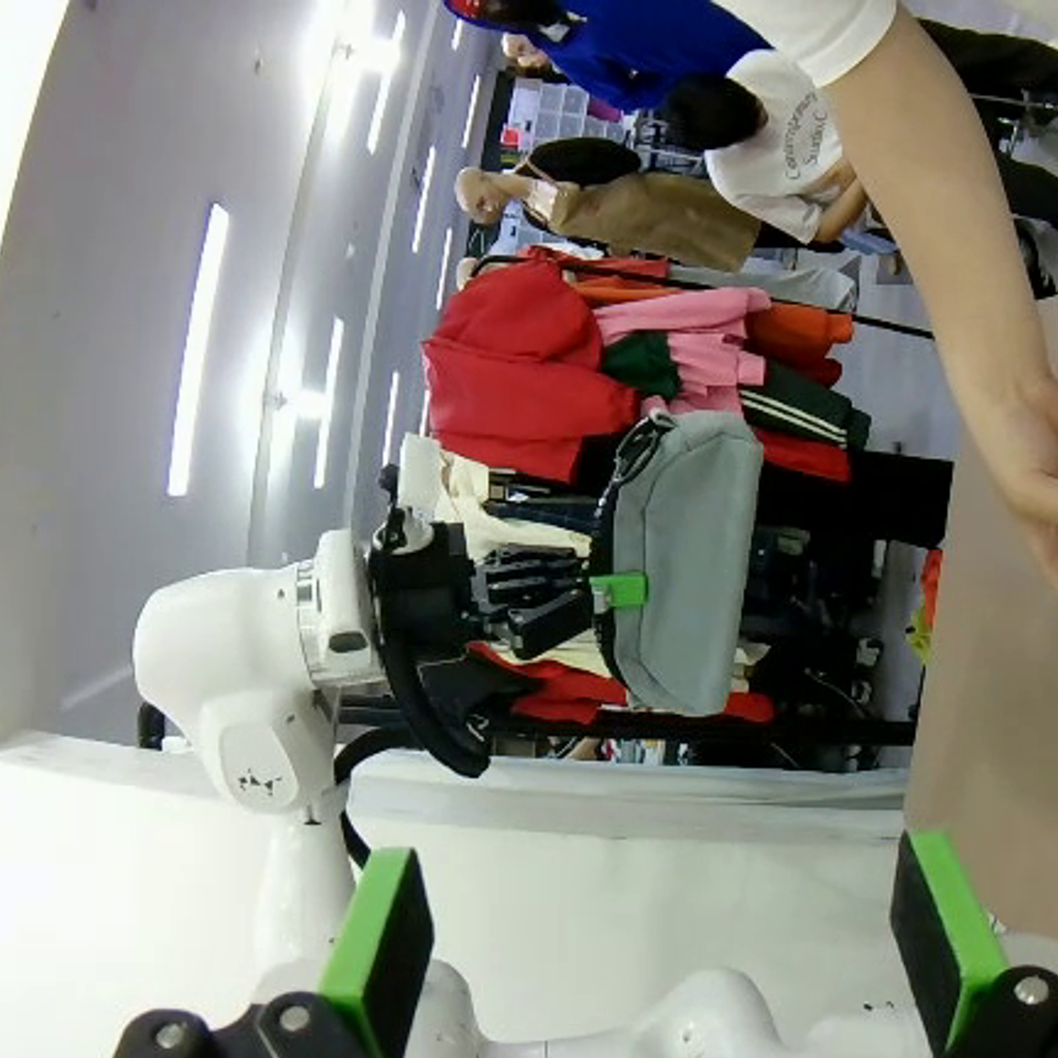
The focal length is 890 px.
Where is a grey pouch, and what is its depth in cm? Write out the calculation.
Location: (676, 521)
Opposite edges: (649, 704), (692, 413)
Size in the image = sqrt((692 - 649)^2 + (704 - 413)^2) = 294 px
Actual size: about 20.9 cm
Distance = focal length * actual size / size in the image = 890 * 20.9 / 294 = 63.3 cm
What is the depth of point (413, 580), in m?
0.545
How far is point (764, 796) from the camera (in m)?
2.254
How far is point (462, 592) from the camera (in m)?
0.563
